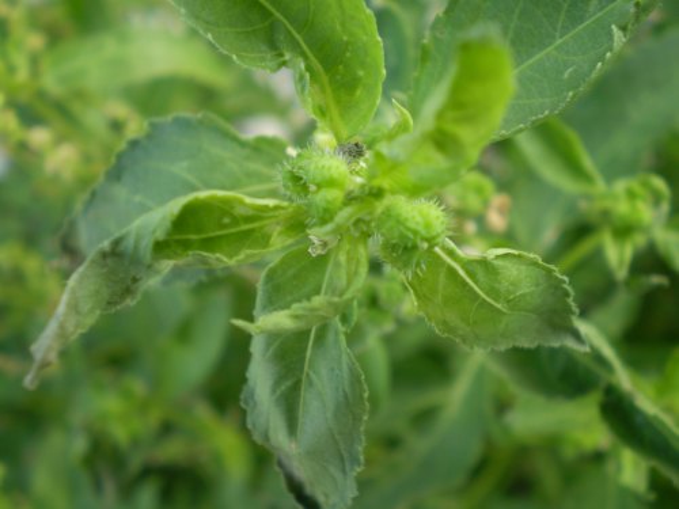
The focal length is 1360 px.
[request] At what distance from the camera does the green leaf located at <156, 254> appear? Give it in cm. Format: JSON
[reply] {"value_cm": 9}
